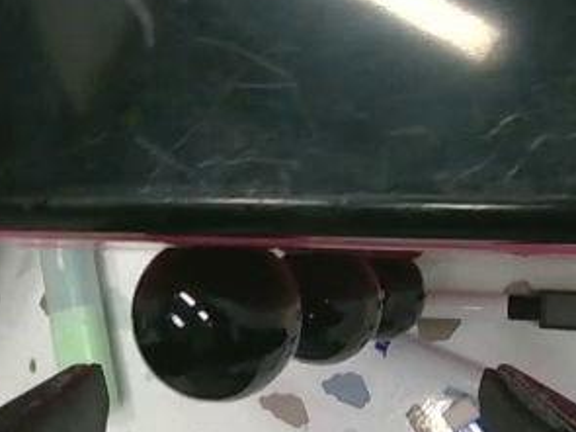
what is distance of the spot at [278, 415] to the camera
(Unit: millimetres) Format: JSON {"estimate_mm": 293}
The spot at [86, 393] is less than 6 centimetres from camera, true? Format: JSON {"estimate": false}
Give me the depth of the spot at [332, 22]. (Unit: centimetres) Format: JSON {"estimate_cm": 9.8}
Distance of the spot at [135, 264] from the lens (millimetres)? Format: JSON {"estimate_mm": 320}
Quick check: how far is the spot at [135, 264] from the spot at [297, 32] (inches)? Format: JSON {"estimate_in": 9.2}
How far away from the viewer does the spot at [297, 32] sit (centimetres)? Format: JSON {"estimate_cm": 10.0}
